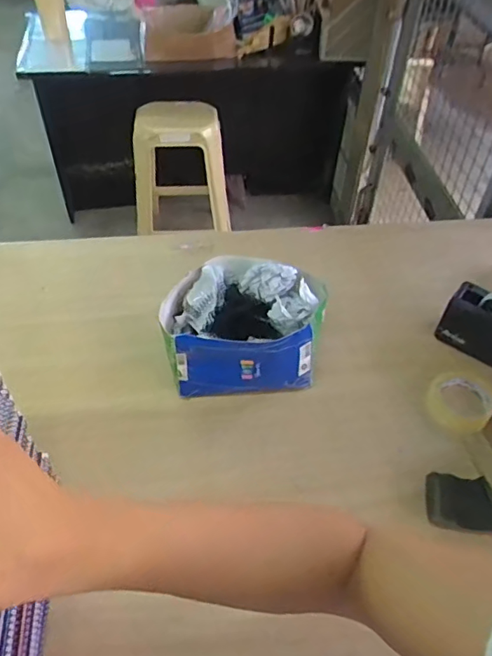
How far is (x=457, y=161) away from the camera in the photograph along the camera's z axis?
4.694 feet

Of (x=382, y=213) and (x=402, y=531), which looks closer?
(x=402, y=531)

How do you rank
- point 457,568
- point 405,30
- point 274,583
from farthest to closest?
1. point 405,30
2. point 457,568
3. point 274,583

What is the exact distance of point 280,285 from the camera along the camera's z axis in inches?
32.40

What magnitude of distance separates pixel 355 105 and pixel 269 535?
229.4cm

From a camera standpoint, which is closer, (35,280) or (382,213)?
(35,280)

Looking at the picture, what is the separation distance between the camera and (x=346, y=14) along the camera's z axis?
6.366 feet

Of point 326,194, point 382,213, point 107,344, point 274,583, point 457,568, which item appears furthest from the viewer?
point 326,194

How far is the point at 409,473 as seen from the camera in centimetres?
77.0

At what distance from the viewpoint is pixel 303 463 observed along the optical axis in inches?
30.84

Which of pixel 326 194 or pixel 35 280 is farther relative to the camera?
pixel 326 194

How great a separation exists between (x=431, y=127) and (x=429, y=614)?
4.825ft

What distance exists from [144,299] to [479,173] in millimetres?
930

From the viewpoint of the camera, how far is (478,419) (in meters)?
0.849

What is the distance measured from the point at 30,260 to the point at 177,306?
16.18 inches

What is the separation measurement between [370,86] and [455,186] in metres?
0.819

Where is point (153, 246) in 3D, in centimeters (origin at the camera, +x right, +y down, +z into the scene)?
(-20.3, -17.9, 110.2)

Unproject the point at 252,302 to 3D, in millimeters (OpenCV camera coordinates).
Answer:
(10, -42, 837)

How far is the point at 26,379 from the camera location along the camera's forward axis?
94.5 centimetres

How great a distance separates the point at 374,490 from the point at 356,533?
0.440 meters

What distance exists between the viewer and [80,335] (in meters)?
1.004

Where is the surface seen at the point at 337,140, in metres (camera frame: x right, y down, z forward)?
(0.449, -0.918, 2.459)

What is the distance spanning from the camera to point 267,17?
2127mm
